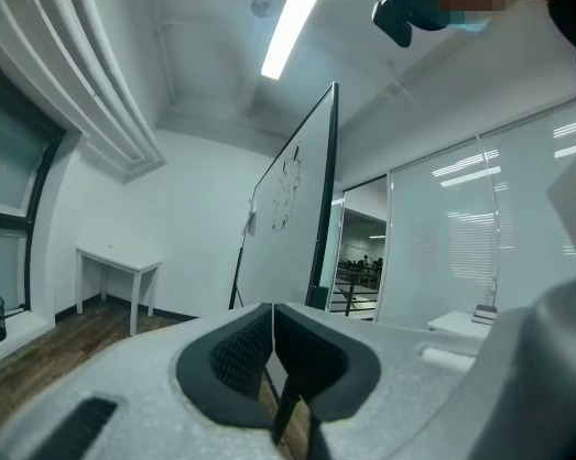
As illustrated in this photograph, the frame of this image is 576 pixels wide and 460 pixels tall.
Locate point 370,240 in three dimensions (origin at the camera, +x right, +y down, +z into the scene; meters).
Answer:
(1.763, 0.229, 3.399)

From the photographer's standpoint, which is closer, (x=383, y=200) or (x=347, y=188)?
(x=347, y=188)

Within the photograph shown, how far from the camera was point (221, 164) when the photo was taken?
2.089 m

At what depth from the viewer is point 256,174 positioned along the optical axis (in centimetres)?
226.3

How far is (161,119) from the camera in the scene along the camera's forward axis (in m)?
1.803

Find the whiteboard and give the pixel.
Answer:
(295, 219)

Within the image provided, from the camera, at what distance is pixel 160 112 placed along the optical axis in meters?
1.707

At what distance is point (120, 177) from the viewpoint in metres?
1.455

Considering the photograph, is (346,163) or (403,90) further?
(346,163)

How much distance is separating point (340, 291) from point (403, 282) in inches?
60.13

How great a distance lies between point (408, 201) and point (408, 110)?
131.8 centimetres

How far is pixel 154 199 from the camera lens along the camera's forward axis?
5.694 ft

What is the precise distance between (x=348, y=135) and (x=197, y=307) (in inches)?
147.64

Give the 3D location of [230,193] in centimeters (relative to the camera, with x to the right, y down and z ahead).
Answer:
(-76.6, -49.8, 211.4)

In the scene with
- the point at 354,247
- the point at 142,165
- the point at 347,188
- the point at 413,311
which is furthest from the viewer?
the point at 354,247

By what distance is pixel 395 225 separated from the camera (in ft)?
5.791

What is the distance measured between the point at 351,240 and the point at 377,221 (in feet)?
2.349

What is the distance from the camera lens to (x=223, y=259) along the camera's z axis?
204.2cm
